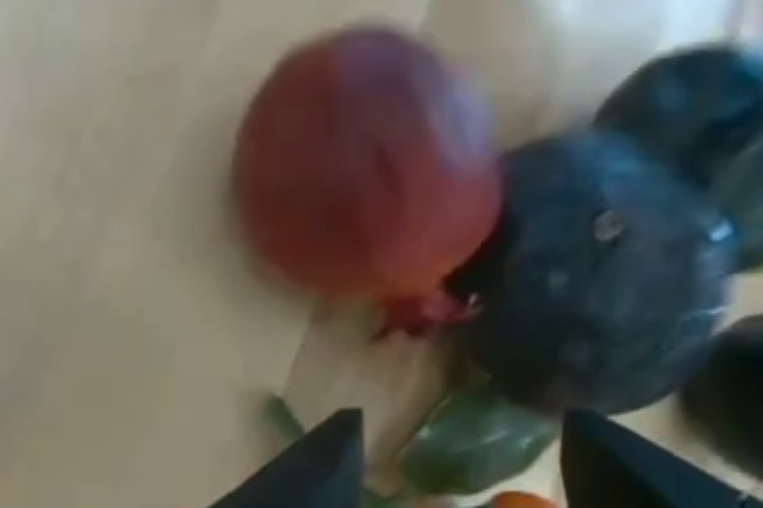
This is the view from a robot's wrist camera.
A gripper closing on the red fruit at [363, 156] needs an opening of about 47 millimetres.
The distance of the red fruit at [363, 156] from the dark purple fruit at [596, 276] is about 53 millimetres.
